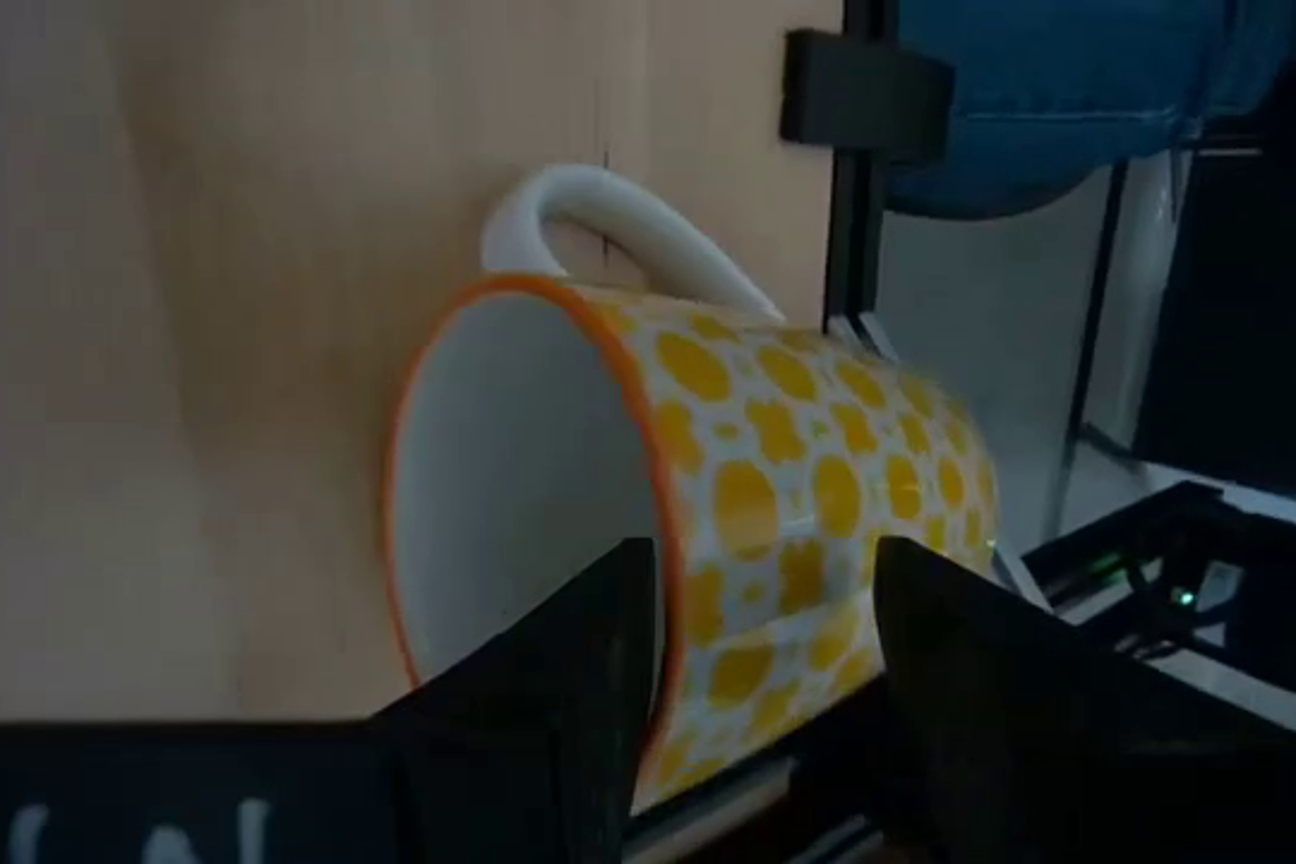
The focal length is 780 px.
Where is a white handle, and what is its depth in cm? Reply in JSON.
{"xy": [579, 193], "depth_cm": 16.0}
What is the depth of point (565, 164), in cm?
15.9
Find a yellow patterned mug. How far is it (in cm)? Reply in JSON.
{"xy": [668, 454], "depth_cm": 9.5}
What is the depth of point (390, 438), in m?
0.15
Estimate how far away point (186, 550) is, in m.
0.14
